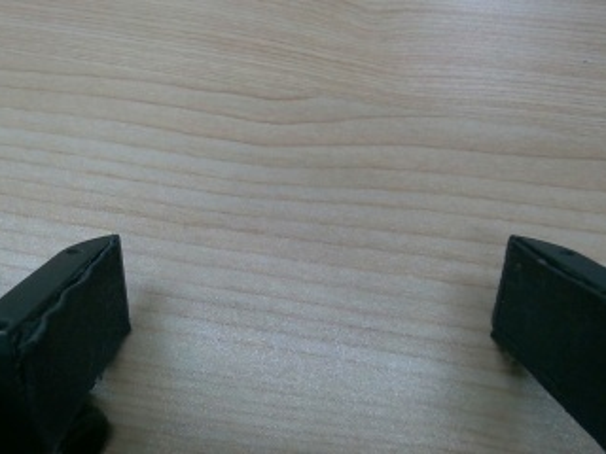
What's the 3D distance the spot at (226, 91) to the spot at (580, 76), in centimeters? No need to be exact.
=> approx. 12 centimeters
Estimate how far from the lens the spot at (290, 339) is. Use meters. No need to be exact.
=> approx. 0.10 meters
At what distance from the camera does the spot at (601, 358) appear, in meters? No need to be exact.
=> approx. 0.07 meters
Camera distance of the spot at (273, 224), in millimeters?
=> approx. 109 millimeters
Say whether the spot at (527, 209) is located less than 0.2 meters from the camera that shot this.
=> yes
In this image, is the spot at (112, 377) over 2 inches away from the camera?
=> yes
